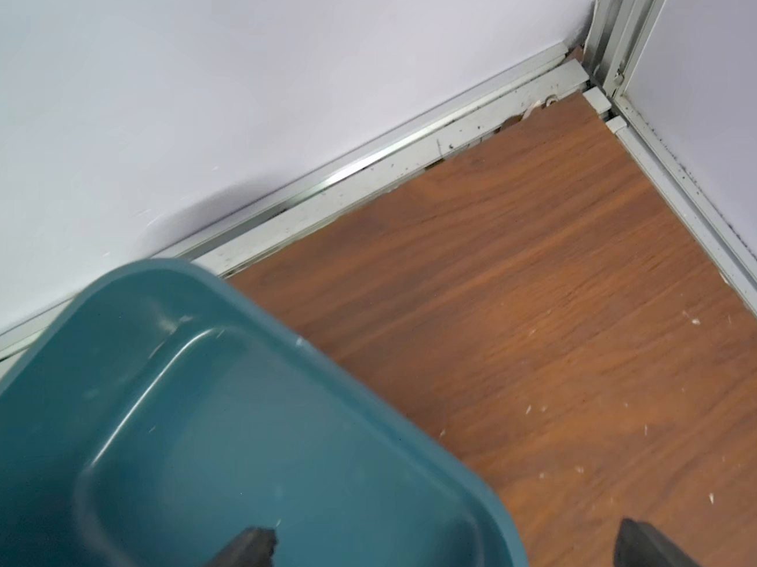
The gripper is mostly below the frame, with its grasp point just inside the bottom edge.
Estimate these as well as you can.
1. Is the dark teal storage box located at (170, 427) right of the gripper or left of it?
left
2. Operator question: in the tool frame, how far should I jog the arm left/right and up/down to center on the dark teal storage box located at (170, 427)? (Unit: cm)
left: 15; down: 6
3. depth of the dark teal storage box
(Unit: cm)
22
